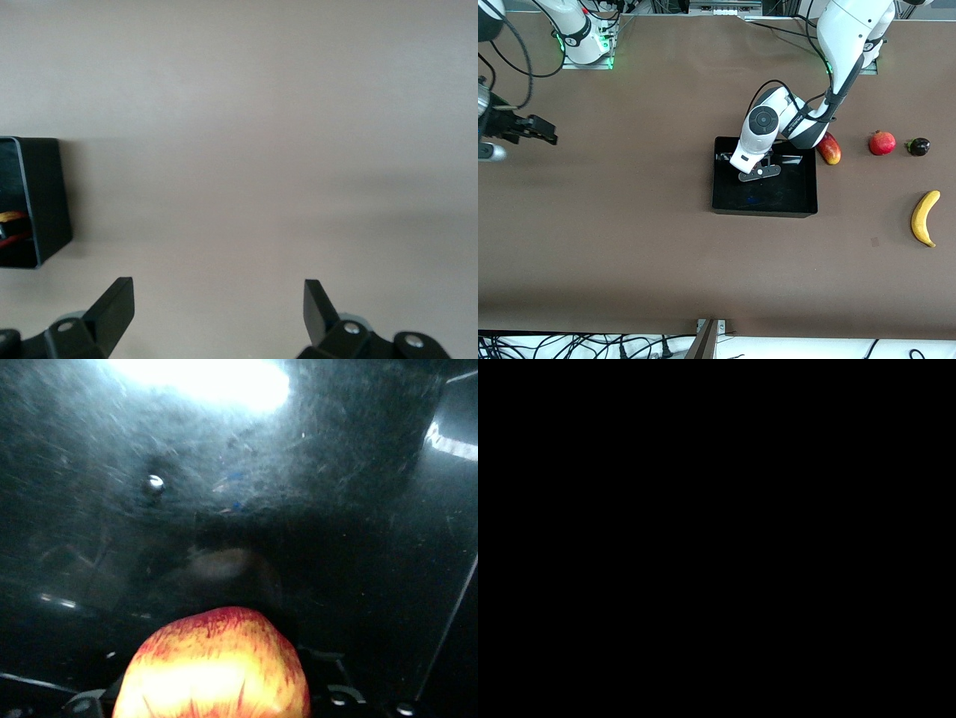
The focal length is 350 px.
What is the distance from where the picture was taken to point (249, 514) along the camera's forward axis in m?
0.150

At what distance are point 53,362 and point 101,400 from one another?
0.023 metres

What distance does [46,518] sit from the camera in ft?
0.498

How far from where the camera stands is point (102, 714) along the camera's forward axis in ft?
0.350

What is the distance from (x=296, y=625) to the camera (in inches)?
6.36

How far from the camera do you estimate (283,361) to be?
13.6cm

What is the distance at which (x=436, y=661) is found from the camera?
16.5cm

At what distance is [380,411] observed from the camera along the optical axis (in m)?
0.139

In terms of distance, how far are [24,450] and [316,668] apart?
0.487ft

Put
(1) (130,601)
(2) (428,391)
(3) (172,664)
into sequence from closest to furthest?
(3) (172,664) → (2) (428,391) → (1) (130,601)

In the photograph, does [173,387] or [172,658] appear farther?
[173,387]

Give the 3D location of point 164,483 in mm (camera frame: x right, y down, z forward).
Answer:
(-32, -23, 148)

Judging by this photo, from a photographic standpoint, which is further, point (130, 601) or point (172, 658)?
point (130, 601)

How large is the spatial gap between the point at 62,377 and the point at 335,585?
0.144 meters

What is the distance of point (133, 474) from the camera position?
5.80 inches

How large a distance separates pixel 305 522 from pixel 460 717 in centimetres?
11.5

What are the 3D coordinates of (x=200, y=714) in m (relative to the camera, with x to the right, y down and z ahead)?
(-0.012, 0.052, 0.104)

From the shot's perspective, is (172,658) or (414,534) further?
(414,534)

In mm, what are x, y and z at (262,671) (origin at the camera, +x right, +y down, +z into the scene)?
(7, 41, 109)

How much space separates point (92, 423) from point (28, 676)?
0.124 meters

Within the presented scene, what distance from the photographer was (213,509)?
0.150 meters

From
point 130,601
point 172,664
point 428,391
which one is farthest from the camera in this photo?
point 130,601

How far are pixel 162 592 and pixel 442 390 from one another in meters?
0.145
